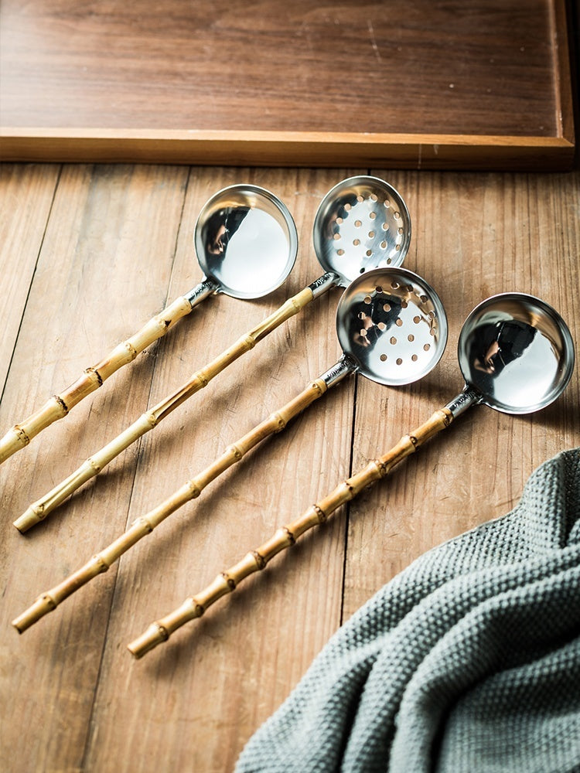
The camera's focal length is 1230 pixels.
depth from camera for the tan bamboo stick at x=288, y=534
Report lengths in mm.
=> Its depth is about 692 mm.
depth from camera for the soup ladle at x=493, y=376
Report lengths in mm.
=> Its depth is about 740 mm.
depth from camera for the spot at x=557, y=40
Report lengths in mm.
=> Its depth is about 858 mm.
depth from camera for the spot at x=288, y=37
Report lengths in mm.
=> Its depth is about 867 mm.
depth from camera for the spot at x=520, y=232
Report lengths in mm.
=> Its depth is about 805 mm.
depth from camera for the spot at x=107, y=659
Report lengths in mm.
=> Its depth is about 680 mm.
